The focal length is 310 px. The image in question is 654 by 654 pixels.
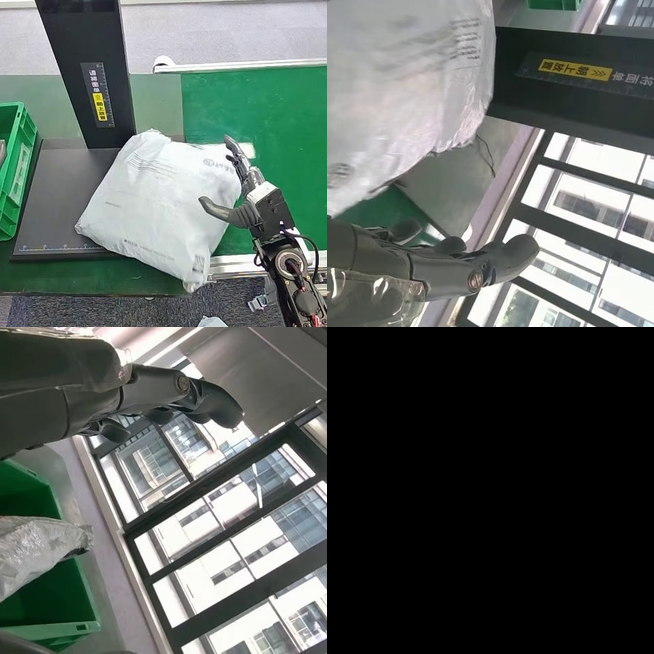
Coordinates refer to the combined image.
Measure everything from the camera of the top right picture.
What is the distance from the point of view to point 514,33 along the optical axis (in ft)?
1.637

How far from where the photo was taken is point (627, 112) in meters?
0.385

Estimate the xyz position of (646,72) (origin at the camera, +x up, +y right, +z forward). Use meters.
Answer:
(0.113, 0.192, 0.406)

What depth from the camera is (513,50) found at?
0.482 m

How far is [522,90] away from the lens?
0.440m

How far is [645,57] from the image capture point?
1.363ft

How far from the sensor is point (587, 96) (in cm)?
41.0

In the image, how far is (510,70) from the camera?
1.518 ft

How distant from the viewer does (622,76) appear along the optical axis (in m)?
0.412

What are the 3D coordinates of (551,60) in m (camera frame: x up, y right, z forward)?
(0.147, 0.086, 0.454)

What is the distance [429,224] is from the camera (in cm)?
63.2

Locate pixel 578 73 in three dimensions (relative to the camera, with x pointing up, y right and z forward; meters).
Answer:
(0.121, 0.117, 0.432)
